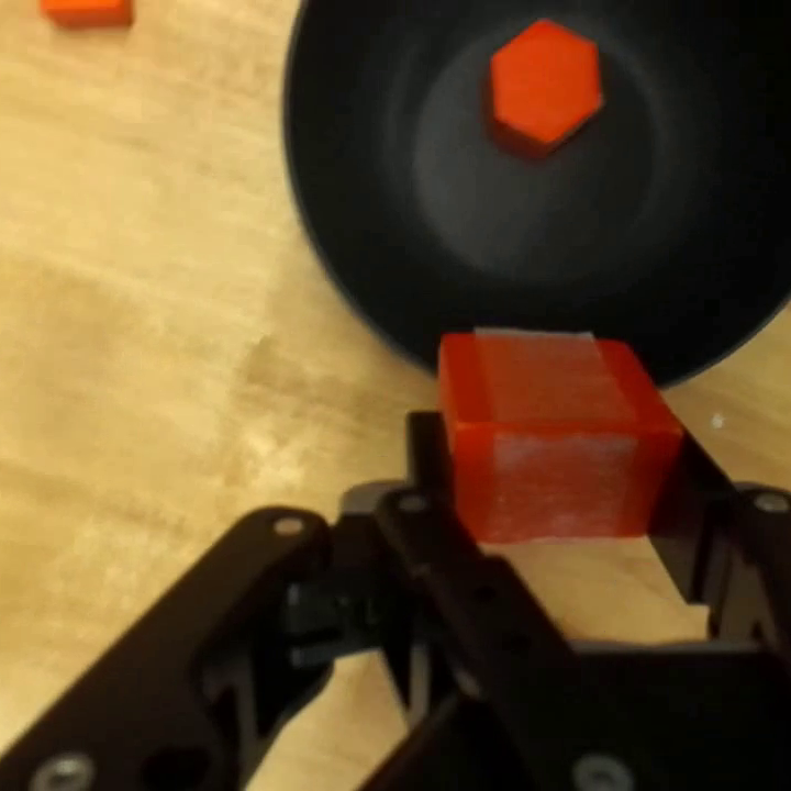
In the real world, how wide is the red block at (560, 438) in cm? Answer: About 4.4 cm
